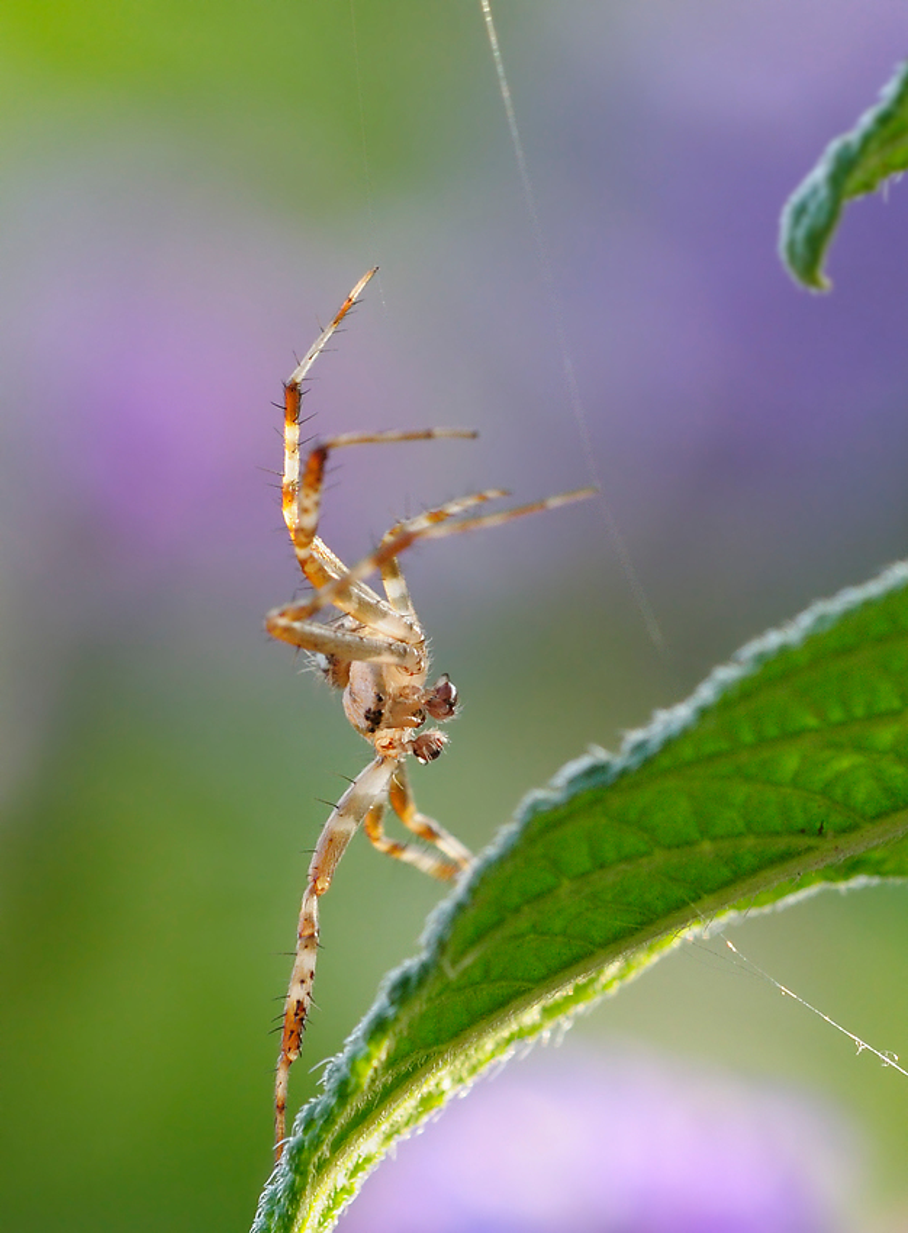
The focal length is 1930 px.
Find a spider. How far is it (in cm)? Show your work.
Location: (367, 673)
Edges: (280, 1152), (367, 274)
Size in the image = sqrt((367 - 280)^2 + (1152 - 274)^2) = 882 px
Real size ≈ 1.9 cm
Depth = focal length * real size / size in the image = 1930 * 1.9 / 882 = 4.2 cm
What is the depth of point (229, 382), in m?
0.054
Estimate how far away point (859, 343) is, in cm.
5.6
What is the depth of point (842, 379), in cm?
5.6
